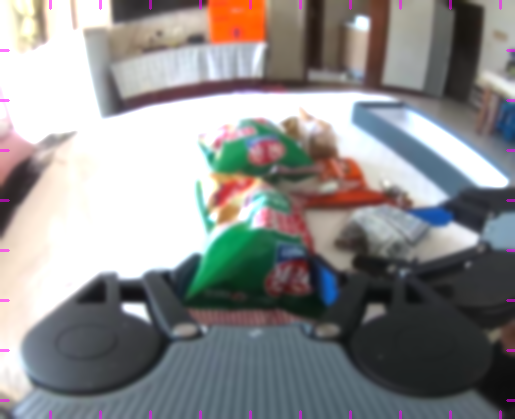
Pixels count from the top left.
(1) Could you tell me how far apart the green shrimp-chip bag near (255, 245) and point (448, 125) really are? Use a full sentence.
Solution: A straight line from the green shrimp-chip bag near (255, 245) to point (448, 125) would be 2.692 meters long.
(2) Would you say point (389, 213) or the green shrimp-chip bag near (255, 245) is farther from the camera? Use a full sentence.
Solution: Depth comparison of point (389, 213) and the green shrimp-chip bag near (255, 245): the farther is point (389, 213).
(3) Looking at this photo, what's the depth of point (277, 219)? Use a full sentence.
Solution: The camera is separated from point (277, 219) by 0.129 meters.
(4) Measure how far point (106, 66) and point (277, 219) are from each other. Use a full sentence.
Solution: The distance from point (106, 66) to point (277, 219) is 2.202 meters.
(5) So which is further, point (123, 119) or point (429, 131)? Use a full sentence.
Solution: Out of point (123, 119) and point (429, 131), the one further from the camera is point (123, 119).
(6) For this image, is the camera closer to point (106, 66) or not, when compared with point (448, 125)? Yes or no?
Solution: Yes
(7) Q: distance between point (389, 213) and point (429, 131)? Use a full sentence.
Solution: Point (429, 131) lies at a distance from point (389, 213) of about 0.356 meters.
